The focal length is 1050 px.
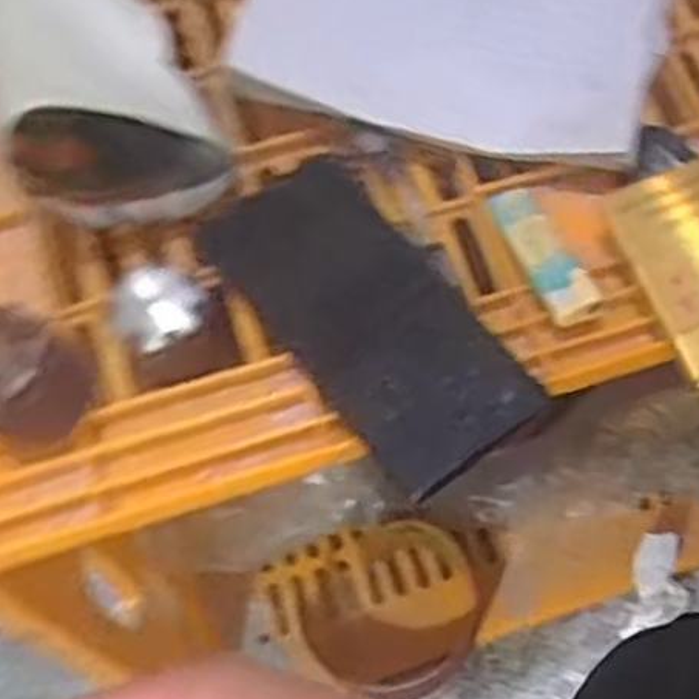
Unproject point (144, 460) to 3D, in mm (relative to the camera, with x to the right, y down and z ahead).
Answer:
(-85, 48, 459)

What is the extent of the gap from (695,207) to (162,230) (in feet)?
0.79

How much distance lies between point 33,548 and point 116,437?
5.6 cm

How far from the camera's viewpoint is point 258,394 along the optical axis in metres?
0.47

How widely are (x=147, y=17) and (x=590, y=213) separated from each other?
223 millimetres

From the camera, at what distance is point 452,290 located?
465mm

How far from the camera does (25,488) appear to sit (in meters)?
0.46

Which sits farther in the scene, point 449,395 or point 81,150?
point 81,150

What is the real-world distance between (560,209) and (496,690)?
473 millimetres

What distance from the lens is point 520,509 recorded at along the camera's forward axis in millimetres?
854

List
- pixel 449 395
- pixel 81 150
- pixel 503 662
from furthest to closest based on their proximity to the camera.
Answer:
pixel 503 662 > pixel 81 150 > pixel 449 395

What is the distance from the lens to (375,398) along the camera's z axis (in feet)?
1.45

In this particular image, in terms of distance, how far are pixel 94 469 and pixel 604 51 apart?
0.50m

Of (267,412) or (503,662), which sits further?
(503,662)

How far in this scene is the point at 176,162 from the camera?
0.49 meters

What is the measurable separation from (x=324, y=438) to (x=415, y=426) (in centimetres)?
4.4

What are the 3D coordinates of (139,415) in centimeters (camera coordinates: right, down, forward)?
(-8.7, 2.9, 46.3)

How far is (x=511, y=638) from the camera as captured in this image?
84.0 cm

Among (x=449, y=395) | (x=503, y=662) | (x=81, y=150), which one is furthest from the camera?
(x=503, y=662)

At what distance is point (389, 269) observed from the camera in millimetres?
466

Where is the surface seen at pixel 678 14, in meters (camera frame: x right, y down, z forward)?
(0.174, -0.176, 0.557)

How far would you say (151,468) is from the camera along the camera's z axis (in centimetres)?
45.7
